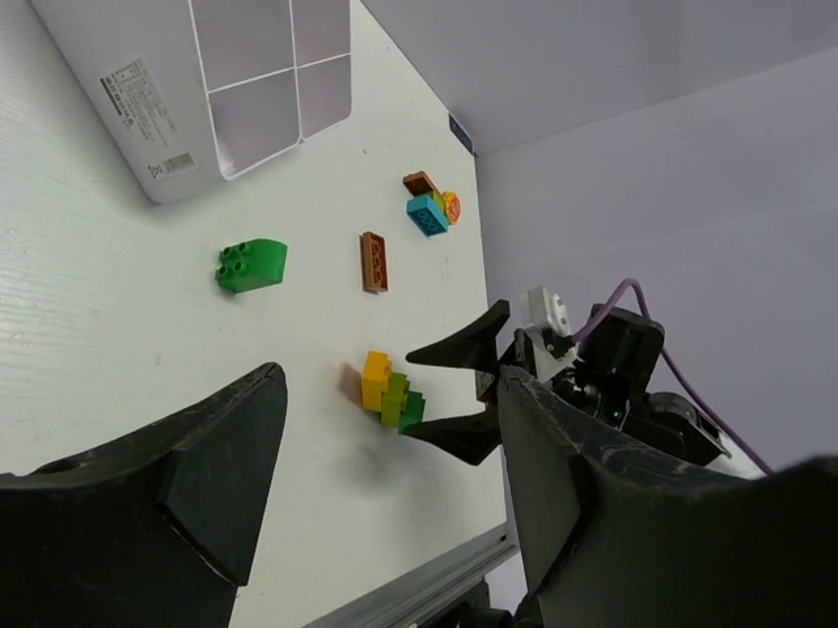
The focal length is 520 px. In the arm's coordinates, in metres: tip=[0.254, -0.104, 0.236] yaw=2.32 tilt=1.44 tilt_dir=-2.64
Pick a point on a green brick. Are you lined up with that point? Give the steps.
Green brick: pixel (252, 264)
Where the gripper would land if lowered vertically: left of the picture
Gap right in the picture ~ 0.114 m
Gap up in the picture ~ 0.141 m
Picture right, in the arm's axes = (cos(yaw), sin(yaw)) = (cos(2.32), sin(2.32)) = (-0.681, 0.732)
Picture up, in the arm's axes = (-sin(yaw), cos(yaw)) = (-0.732, -0.681)
Move = gap right * picture right + gap up * picture up = 0.114 * (-0.681, 0.732) + 0.141 * (-0.732, -0.681) = (-0.181, -0.013) m
Target = tip + move = (0.254, -0.104) + (-0.181, -0.013) = (0.073, -0.117) m
Distance to move = sqrt((-0.181)**2 + (-0.013)**2) = 0.181 m
Lined up (within 0.02 m)? 0.181 >= 0.02, so no
